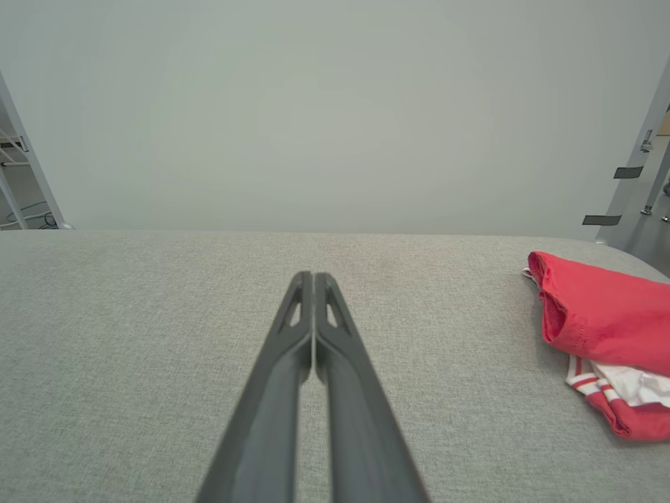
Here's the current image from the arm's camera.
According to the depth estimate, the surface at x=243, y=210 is 73 cm from the camera.
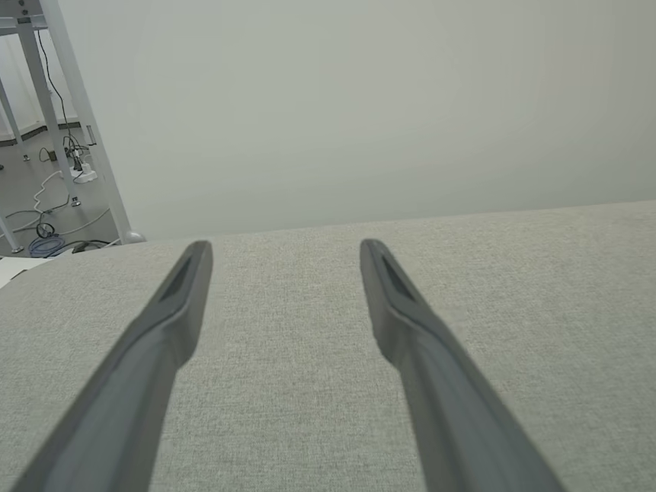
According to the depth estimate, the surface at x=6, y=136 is 225 cm from the camera.
